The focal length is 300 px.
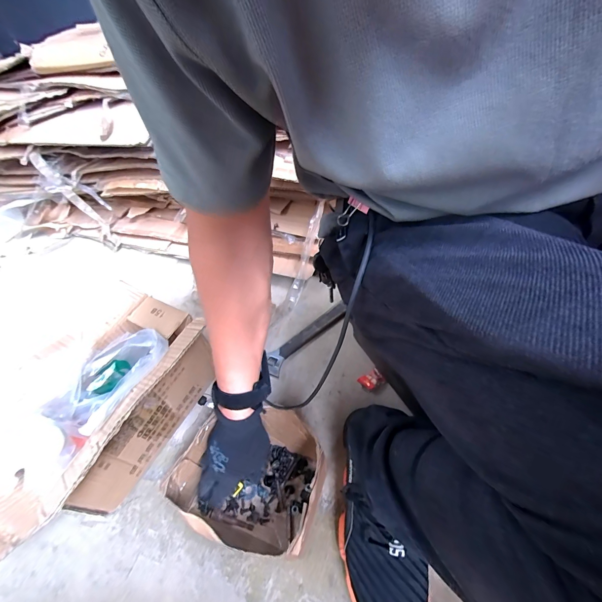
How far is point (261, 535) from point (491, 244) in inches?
18.81

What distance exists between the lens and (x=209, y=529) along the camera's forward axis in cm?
36.7

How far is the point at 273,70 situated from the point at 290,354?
0.52m

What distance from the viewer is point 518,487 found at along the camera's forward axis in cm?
14.3

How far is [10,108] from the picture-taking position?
34.25 inches

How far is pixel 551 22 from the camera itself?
0.424 feet

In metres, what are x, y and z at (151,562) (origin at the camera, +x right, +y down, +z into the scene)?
(-0.212, 0.371, 0.424)

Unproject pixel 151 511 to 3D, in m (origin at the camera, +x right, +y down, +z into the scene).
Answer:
(-0.233, 0.328, 0.464)

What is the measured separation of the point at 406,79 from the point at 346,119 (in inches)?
1.37

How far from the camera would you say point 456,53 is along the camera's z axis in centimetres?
14.0

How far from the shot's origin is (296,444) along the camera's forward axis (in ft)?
1.59

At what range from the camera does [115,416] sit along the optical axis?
362 millimetres

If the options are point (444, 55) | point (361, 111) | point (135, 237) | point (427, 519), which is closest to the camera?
point (444, 55)

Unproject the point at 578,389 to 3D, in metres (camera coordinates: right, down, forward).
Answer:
(0.114, 0.037, 0.123)

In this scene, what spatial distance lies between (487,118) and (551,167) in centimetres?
4.9

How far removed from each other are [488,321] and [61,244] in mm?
1253

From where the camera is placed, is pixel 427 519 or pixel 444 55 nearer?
pixel 444 55

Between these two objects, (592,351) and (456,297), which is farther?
(456,297)

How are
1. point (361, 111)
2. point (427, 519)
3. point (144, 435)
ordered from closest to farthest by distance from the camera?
point (361, 111), point (427, 519), point (144, 435)

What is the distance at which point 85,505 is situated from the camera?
1.305ft

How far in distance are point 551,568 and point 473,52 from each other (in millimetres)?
228

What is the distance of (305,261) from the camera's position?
699mm

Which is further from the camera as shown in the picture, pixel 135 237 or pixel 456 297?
pixel 135 237
